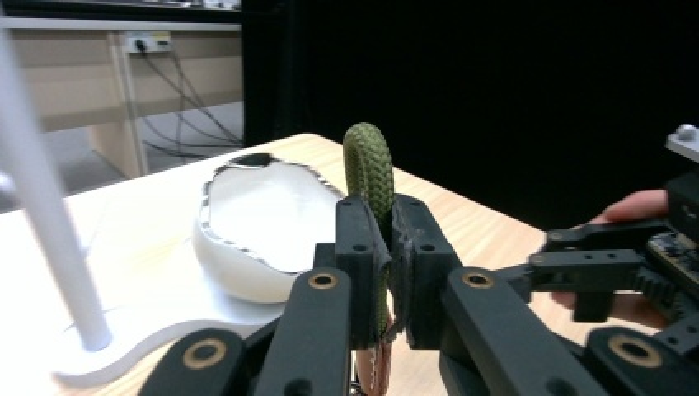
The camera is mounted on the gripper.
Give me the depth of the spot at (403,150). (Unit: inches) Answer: 48 in
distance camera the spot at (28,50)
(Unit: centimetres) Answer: 120 cm
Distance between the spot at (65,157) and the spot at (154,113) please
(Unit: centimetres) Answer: 67 cm
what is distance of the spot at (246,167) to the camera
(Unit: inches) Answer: 12 in
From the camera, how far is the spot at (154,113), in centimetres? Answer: 159 cm
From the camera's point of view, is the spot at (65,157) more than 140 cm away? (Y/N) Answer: Y
